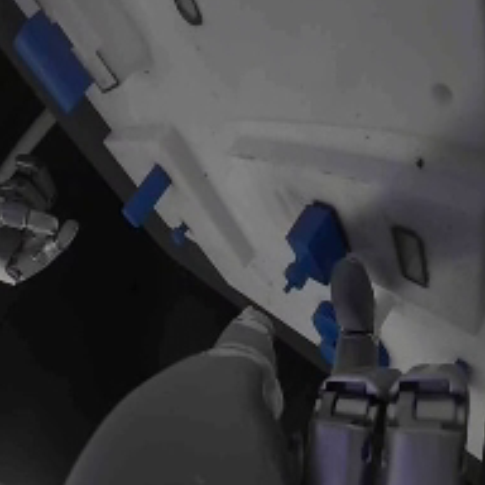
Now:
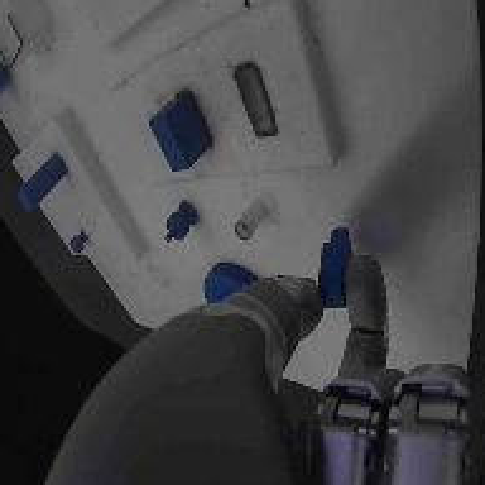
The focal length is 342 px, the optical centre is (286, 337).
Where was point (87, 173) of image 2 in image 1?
[192, 190]
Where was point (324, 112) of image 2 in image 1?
[481, 299]
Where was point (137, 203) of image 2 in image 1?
[249, 225]
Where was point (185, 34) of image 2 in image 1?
[332, 144]
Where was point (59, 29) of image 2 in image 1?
[159, 59]
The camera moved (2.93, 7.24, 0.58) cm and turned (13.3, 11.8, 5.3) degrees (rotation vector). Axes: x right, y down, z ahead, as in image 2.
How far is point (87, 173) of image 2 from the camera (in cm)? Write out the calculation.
In image 1: (192, 190)
Lens distortion: too large to triangulate
Estimated depth ≈ 20.4 cm
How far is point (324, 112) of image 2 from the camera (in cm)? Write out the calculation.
In image 1: (481, 299)
Lens distortion: too large to triangulate
Estimated depth ≈ 10.8 cm
